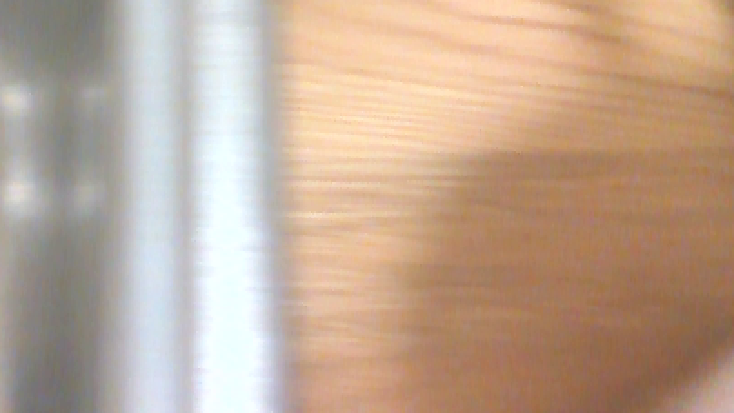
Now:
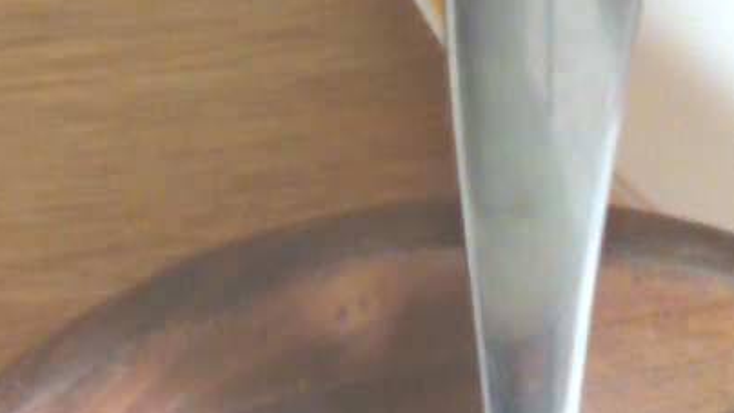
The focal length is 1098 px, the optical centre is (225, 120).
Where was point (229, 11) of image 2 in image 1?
[704, 165]
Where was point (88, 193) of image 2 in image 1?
[634, 265]
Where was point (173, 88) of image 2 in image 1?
[676, 207]
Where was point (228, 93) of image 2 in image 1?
[706, 212]
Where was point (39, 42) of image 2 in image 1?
[601, 176]
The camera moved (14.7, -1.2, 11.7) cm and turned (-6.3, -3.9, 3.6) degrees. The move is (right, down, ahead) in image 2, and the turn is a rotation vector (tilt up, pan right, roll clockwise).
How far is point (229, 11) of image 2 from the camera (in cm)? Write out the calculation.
In image 1: (704, 165)
Lens distortion: small
With the camera's turn undone = (704, 165) rotated by (6.3, 3.9, -3.6) degrees = (796, 10)
Parallax in x = 796 − 229 = 567 px
Pixels from centre = 796 − 225 = 571 px
Depth = (focal length × move right − pixels from centre × move ahead) / parallax = (1098 × 14.7 − 571 × 11.7) / 567 = (16140.6 − 6680.7) / 567 = 9459.9 / 567 = 16.7 cm
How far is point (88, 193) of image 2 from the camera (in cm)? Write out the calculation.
In image 1: (634, 265)
Lens distortion: small
With the camera's turn undone = (634, 265) rotated by (6.3, 3.9, -3.6) degrees = (723, 117)
Parallax in x = 723 − 88 = 635 px
Pixels from centre = 723 − 225 = 498 px
Depth = (focal length × move right − pixels from centre × move ahead) / parallax = (1098 × 14.7 − 498 × 11.7) / 635 = (16140.6 − 5826.6) / 635 = 10314 / 635 = 16.2 cm
